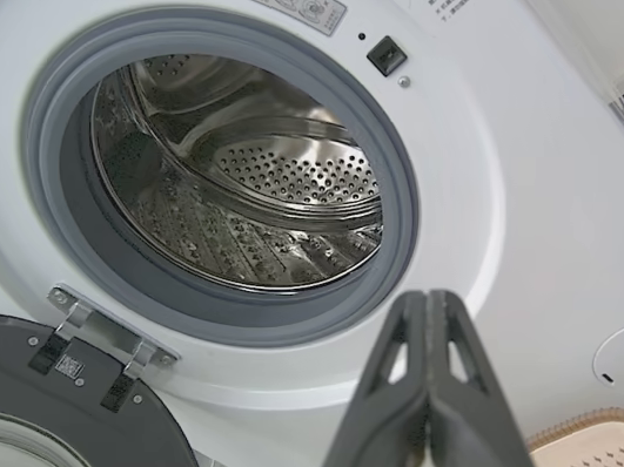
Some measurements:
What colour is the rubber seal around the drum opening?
The rubber seal is grey.
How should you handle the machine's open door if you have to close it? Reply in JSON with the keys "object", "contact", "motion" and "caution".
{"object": "round door", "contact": "push on the outer rim, away from the hinge", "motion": "swing it slowly around its hinge until it meets the opening", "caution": "keep the gripper clear of the hinge and the seal, and don't force it"}
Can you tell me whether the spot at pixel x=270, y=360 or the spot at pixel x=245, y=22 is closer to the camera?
spot at pixel x=245, y=22
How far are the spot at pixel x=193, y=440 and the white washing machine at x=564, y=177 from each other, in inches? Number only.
21.0
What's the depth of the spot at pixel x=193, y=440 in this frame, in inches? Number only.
28.3
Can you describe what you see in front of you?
I'm looking at a white front-loading machine with its round door swung open, showing a shiny metal drum with small holes in it. The hinge and part of the dark-rimmed door are at the lower left, and a woven-looking beige item peeks in at the lower right. My grey gripper fingers reach in from the bottom of the view.
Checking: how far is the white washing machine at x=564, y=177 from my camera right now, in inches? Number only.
17.1
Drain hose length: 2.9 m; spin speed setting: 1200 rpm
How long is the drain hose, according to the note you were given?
2.9 m
